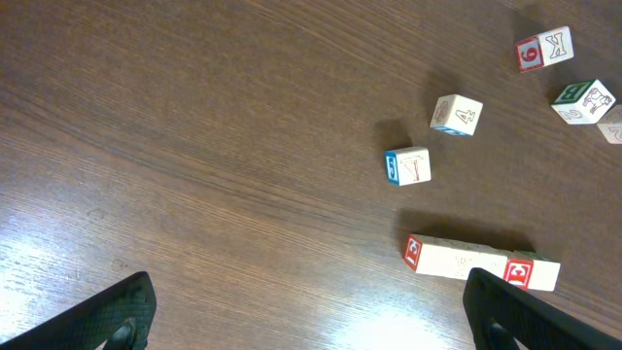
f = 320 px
Operator: Is the line drawing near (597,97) left or right of the fingertips from this viewpoint?
Robot: Right.
Operator: The gripper should back off from the red-and-white block near (545,49); which way should it move sideways?
Robot: Left.
Operator: which direction does the line drawing need to be dragged to reach the pale block near (406,160), right or left?
Robot: Left.
Operator: Determine whether a 43 cm forward translation of the gripper leaves the fingertips short of the point level with the line drawing. Answer yes or no.
Robot: No.
